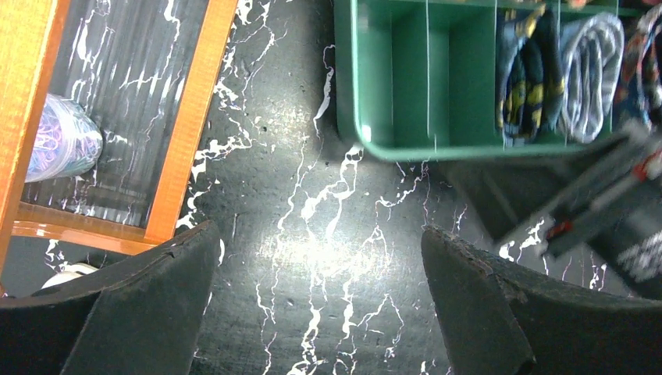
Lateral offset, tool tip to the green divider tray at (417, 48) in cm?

Right by 7.9 centimeters.

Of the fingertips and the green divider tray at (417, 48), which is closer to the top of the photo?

The green divider tray at (417, 48).

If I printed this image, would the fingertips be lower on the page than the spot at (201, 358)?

No.

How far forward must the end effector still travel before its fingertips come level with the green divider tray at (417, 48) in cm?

Around 18.6 centimeters.

